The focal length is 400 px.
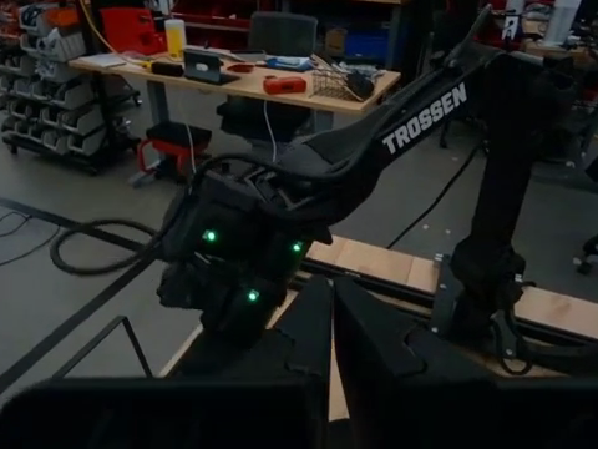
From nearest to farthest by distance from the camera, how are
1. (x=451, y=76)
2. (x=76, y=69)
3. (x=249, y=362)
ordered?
(x=249, y=362), (x=451, y=76), (x=76, y=69)

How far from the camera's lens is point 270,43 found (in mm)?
2702

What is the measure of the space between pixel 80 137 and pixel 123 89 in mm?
508

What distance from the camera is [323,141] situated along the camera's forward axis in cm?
37.8

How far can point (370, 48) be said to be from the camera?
4.512 meters

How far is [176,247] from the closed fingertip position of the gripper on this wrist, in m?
0.248

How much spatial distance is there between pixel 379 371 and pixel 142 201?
288.4 centimetres

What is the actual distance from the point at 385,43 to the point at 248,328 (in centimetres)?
468.0

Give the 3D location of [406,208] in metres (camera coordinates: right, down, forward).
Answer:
(0.709, -0.102, 2.674)

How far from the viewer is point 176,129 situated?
287.8 cm

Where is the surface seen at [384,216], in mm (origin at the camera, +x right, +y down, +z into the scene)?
(544, -51, 2591)

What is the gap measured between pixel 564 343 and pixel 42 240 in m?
2.561

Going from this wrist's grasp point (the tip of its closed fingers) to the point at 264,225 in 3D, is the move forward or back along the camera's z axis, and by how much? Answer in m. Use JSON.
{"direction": "forward", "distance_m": 0.232}

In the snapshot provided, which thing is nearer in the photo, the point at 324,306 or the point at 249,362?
the point at 249,362

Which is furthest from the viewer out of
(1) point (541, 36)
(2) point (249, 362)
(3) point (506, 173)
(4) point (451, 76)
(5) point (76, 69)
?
(5) point (76, 69)

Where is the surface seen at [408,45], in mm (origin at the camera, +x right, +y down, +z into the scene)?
(1164, -1913, 4331)

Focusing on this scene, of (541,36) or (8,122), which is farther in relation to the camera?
(8,122)

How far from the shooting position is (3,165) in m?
3.103

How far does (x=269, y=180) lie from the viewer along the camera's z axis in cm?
36.8

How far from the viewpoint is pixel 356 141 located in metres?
0.361

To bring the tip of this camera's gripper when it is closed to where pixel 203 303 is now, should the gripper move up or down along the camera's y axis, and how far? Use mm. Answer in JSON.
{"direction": "down", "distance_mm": 50}

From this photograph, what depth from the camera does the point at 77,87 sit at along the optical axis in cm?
279.1

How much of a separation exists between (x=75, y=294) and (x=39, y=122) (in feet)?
5.608

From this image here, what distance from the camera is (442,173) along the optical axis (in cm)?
311.6

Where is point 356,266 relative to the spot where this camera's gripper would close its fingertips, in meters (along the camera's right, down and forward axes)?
(0.101, 0.060, 0.662)

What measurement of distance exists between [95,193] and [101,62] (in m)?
0.869
